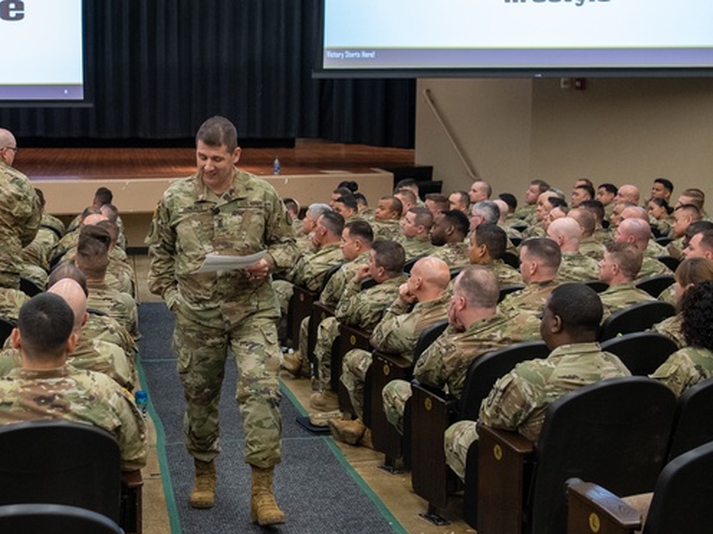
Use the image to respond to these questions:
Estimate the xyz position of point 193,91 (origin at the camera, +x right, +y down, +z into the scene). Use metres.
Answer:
(-2.30, -2.49, 16.30)

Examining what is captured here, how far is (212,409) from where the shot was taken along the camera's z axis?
4857 millimetres

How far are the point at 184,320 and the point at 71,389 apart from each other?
4.90 feet

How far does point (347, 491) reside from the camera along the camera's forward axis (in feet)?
16.8

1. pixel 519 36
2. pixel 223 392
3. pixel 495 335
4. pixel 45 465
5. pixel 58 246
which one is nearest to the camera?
pixel 45 465

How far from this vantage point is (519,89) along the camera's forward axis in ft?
46.9

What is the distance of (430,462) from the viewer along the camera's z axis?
4715 mm

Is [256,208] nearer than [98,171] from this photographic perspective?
Yes

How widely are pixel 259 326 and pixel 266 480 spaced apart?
613 mm

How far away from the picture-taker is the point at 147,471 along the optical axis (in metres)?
5.34

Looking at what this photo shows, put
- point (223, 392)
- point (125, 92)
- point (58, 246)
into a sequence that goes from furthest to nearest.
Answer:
point (125, 92) > point (58, 246) > point (223, 392)

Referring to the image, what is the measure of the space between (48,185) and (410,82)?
6.54 metres

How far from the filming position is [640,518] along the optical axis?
122 inches

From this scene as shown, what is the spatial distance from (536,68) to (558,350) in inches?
341

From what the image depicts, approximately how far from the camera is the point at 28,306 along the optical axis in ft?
10.7

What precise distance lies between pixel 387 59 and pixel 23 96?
3990mm

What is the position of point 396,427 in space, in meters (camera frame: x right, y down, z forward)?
(0.17, 0.71, 5.24)

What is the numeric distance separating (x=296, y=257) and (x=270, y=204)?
242 millimetres

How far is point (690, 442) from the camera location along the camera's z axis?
154 inches

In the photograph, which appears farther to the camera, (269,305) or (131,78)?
(131,78)

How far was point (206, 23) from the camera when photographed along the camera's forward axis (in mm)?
16198

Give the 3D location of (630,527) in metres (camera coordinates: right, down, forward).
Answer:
(0.69, 0.66, 3.07)

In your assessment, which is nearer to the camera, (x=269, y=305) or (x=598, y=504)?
(x=598, y=504)
